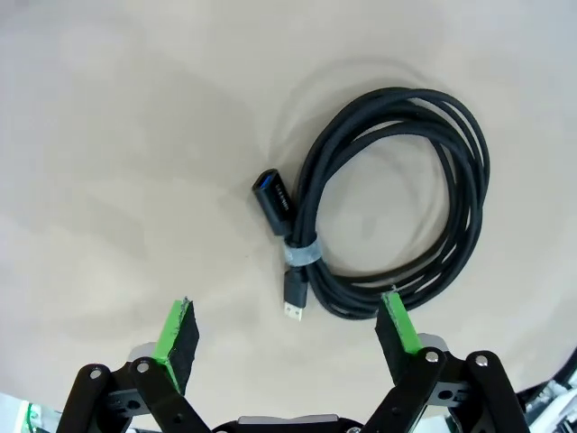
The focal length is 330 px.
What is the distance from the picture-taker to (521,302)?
0.27 metres

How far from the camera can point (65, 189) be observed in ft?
0.47

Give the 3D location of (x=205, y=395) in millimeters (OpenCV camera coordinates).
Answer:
(-62, 131, 219)

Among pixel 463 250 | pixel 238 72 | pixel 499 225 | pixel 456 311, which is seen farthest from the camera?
pixel 456 311

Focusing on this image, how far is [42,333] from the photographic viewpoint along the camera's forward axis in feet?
0.56

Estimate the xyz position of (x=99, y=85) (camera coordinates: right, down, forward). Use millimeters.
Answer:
(-89, -65, 128)

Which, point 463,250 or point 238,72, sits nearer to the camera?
point 238,72

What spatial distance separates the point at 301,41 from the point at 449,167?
0.367 ft

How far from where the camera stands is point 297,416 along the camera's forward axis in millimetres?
253

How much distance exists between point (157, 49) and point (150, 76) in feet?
0.04

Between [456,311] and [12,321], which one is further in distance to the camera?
[456,311]

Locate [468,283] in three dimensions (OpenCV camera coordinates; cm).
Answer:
(14.7, 5.0, 23.4)

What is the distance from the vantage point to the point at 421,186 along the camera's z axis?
18.8 centimetres

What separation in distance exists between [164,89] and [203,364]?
174mm

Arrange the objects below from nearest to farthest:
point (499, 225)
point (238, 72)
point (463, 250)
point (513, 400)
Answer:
point (513, 400)
point (238, 72)
point (463, 250)
point (499, 225)

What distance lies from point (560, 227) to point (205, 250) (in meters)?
0.33

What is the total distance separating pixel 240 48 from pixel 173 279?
12.7cm

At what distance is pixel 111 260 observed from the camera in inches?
6.41

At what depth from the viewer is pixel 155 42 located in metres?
0.13

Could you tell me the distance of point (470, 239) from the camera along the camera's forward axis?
193mm

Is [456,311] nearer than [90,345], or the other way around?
[90,345]

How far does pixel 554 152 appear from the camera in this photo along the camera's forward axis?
0.681 feet

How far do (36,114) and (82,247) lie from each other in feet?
0.25
